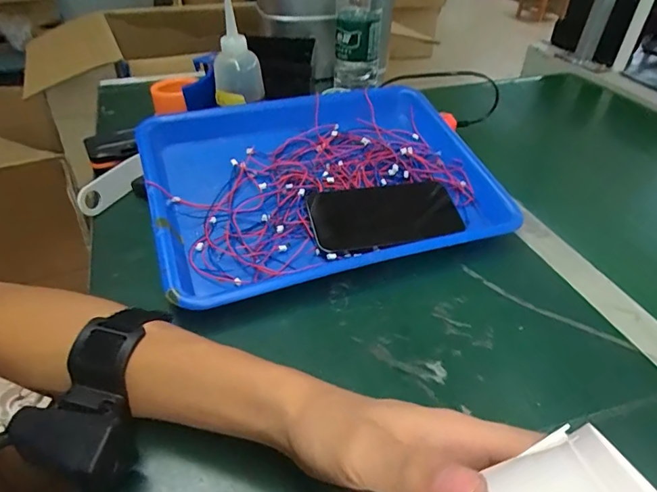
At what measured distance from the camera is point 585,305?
383 millimetres

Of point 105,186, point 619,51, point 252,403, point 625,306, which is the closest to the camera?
point 252,403

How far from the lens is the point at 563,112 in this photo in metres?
0.916

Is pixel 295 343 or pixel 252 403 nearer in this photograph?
pixel 252 403

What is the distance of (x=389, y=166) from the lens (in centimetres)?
48.5

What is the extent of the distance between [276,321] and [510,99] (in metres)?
0.793

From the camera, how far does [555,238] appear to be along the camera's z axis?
457mm

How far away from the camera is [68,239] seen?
782 millimetres

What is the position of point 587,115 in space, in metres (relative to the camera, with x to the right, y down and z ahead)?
(0.507, -0.255, 0.900)

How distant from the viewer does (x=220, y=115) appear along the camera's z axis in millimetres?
496

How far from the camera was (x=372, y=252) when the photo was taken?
0.388 metres

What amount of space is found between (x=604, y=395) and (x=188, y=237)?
1.160 feet

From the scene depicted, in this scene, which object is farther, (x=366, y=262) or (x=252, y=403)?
(x=366, y=262)

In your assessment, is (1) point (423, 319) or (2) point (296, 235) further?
(2) point (296, 235)

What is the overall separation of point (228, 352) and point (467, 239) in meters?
0.248

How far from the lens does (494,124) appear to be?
96.3 cm

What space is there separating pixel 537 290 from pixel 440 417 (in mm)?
234

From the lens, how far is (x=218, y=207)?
438 millimetres

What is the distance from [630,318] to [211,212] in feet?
1.222

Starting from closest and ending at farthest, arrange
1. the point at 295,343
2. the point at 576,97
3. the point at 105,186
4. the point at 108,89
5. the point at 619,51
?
the point at 295,343 < the point at 105,186 < the point at 108,89 < the point at 619,51 < the point at 576,97

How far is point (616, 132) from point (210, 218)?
32.26 inches

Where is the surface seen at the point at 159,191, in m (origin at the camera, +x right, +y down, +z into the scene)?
(-0.157, -0.050, 0.426)

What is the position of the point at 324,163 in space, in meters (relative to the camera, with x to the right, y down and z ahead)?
(-0.004, -0.088, 0.488)
